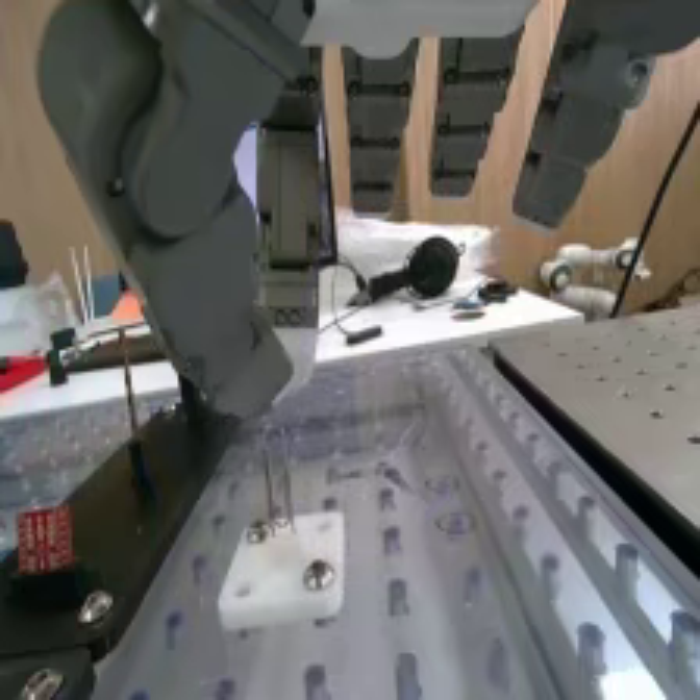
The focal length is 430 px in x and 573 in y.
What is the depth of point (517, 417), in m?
0.23
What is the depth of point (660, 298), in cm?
270.0
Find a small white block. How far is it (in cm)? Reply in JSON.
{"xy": [264, 585], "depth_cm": 14.1}
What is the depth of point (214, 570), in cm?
16.3
